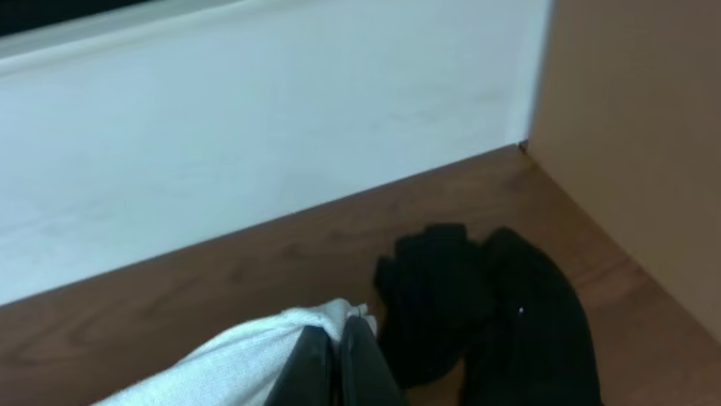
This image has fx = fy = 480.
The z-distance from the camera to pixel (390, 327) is 64.5 cm.
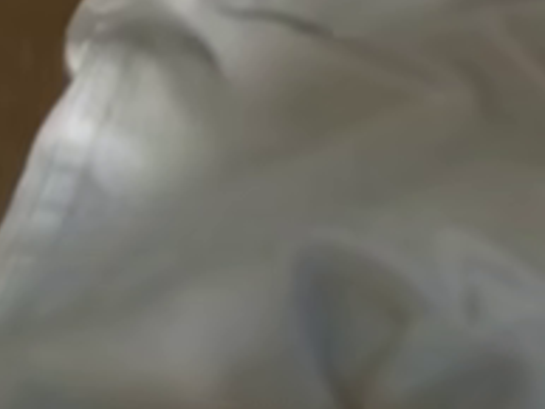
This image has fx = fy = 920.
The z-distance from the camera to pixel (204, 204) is 27.2 cm.
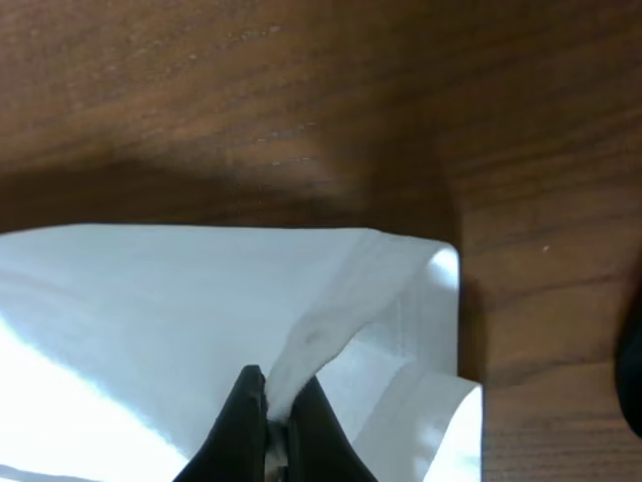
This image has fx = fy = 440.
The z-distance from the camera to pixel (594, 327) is 14.4 cm.
